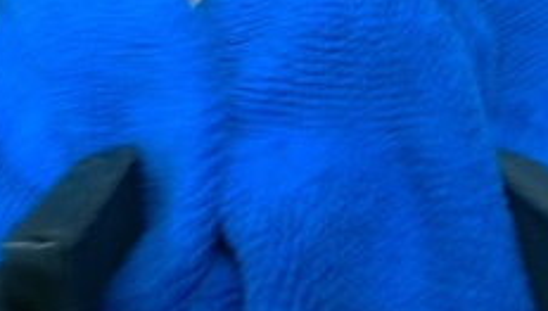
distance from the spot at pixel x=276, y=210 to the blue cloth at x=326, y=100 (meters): 0.022
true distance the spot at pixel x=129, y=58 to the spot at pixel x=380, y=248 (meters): 0.060
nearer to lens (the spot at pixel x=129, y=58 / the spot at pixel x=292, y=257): spot at pixel x=292, y=257
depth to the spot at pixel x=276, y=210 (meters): 0.081
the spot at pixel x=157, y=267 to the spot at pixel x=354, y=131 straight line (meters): 0.040
